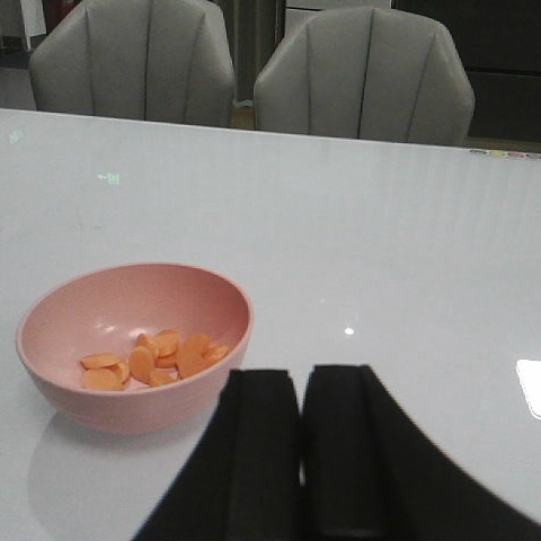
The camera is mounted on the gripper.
Is the bowl at (99, 310) found on the right side of the jaws from the camera's view?
A. No
B. Yes
A.
In gripper-forward terms, how far away is the bowl at (99, 310) from the tips?
A. 0.122 m
B. 0.944 m
C. 0.242 m
D. 0.477 m
C.
